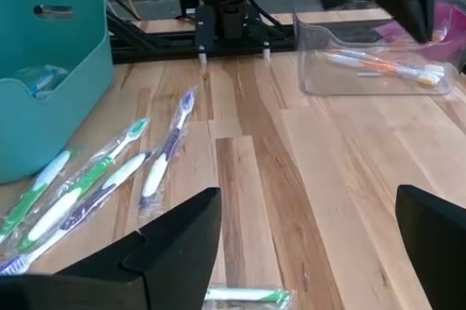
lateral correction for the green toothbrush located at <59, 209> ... left
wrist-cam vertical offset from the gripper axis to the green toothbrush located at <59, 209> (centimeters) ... down 11.9
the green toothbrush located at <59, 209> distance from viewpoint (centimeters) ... 31.9
